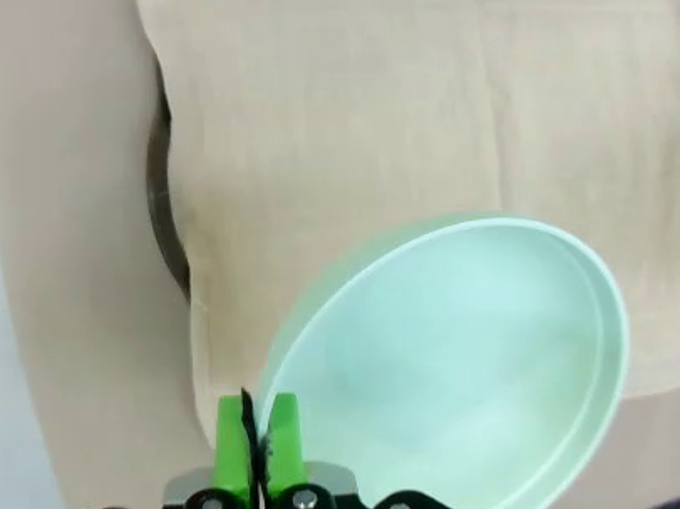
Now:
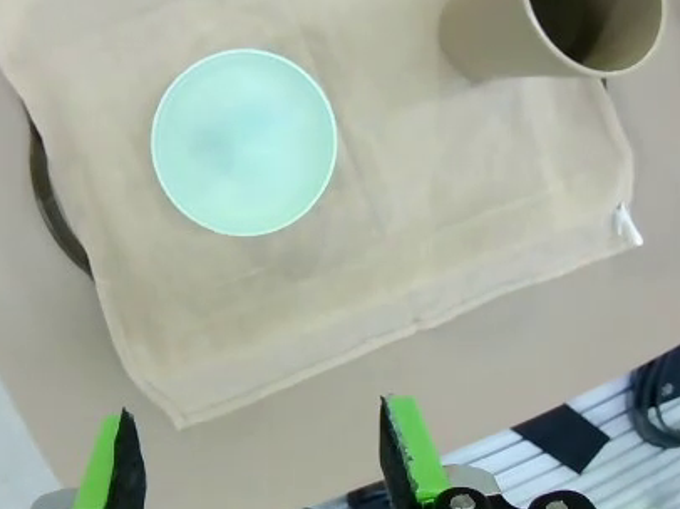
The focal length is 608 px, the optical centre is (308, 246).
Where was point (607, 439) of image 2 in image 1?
out of view
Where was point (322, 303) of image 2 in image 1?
hidden
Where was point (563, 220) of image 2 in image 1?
[679, 339]
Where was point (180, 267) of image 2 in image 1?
[292, 308]
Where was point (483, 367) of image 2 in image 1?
hidden
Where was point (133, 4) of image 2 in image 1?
out of view
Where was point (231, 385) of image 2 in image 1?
hidden
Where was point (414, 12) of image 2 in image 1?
[601, 94]
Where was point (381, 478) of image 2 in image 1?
out of view
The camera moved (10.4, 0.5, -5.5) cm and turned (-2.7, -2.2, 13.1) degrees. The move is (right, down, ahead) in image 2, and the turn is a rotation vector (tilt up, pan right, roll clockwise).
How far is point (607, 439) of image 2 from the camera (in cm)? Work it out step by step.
Same point in image 1: out of view, so can't triangulate
Estimated depth ≈ 64.4 cm
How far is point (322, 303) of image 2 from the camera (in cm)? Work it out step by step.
Same point in image 1: hidden, so can't triangulate
Estimated depth ≈ 44.1 cm
